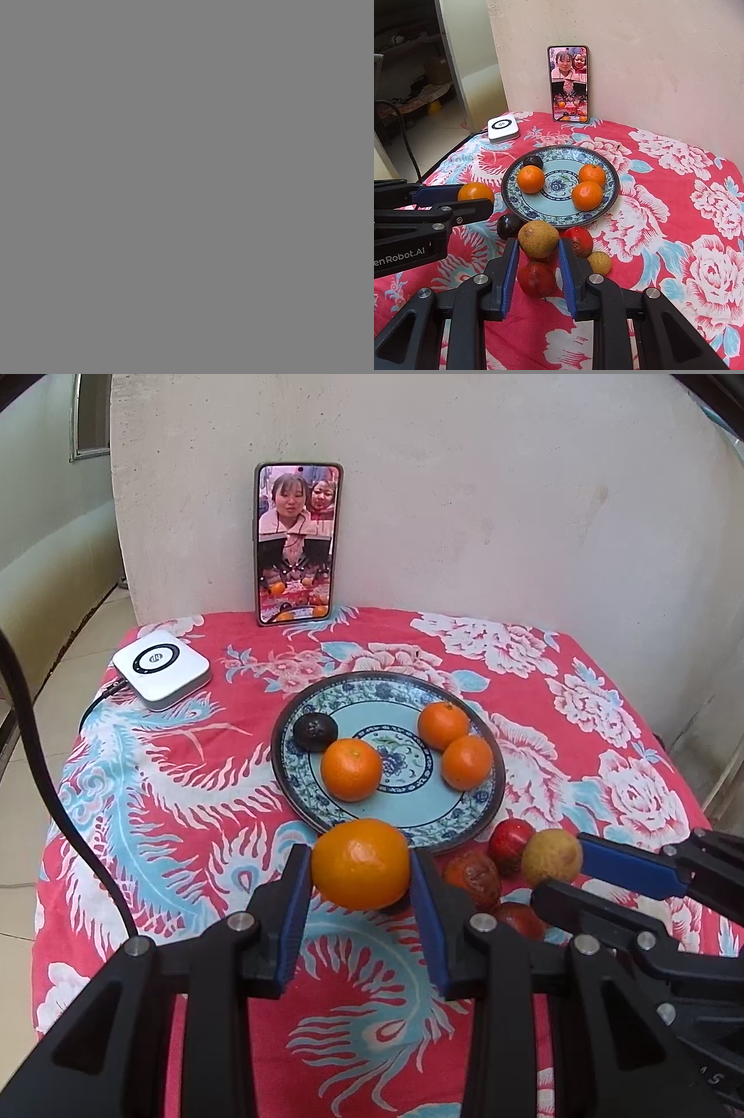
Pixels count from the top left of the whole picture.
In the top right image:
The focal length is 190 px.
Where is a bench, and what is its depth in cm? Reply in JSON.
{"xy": [693, 264], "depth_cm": 14.4}
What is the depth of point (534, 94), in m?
0.382
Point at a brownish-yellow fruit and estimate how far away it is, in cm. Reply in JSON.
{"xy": [538, 239], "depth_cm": 11.3}
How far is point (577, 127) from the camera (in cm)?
35.1
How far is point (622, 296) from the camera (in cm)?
6.3
